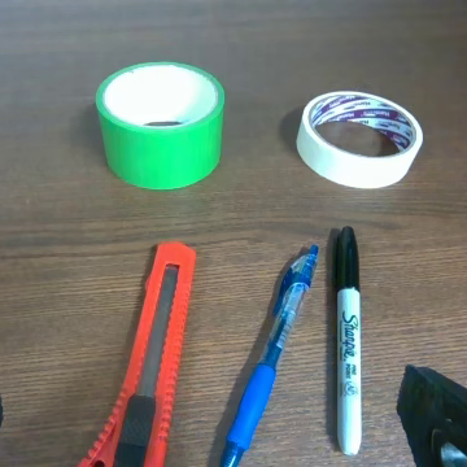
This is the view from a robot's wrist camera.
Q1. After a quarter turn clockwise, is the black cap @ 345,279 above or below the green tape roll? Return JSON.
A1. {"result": "below"}

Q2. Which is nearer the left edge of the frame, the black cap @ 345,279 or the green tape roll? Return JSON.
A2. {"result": "the green tape roll"}

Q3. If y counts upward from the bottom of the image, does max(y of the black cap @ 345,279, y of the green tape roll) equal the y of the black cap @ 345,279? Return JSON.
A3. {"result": "no"}

